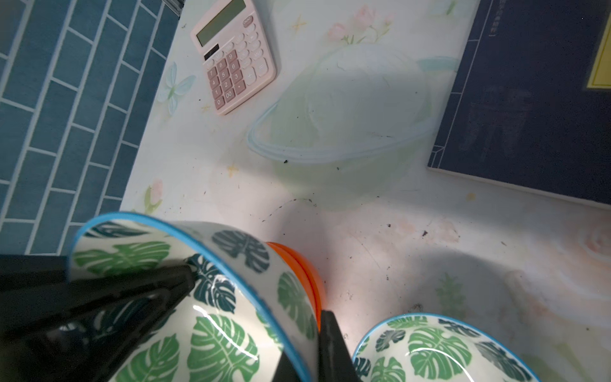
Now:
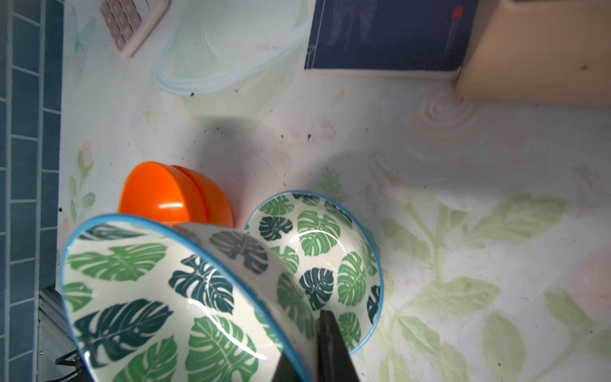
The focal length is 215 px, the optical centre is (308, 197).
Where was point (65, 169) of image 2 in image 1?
[129, 200]
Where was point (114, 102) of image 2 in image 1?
[197, 150]
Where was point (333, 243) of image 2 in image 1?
[457, 370]
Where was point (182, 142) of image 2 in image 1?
[266, 204]
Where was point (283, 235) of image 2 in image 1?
[391, 345]
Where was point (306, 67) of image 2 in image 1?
[431, 165]
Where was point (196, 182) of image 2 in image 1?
[308, 272]
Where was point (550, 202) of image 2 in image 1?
out of view
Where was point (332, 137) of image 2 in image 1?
[456, 241]
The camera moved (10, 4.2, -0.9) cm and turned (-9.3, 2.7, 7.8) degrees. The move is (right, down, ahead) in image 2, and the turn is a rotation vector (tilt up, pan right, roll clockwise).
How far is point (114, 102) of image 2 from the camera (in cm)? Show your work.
Match in image 1: (197, 150)
Lens distortion: small
With the camera's turn undone = (197, 150) rotated by (9.3, -2.7, -7.8) degrees = (170, 128)
Parallax in x = 170 − 114 = 56 px
Pixels from centre = 170 − 308 = -138 px
Depth = (focal length × move right − pixels from centre × move ahead) ÷ parallax = (215 × 10 − (-138) × (-0.9)) ÷ 56 = (2150 − 124.2) ÷ 56 = 2025.8 ÷ 56 = 36.2 cm
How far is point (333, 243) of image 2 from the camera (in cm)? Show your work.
Match in image 1: (457, 370)
Lens distortion: small, but non-square pixels can throw off triangulation
Estimated depth ≈ 20.2 cm
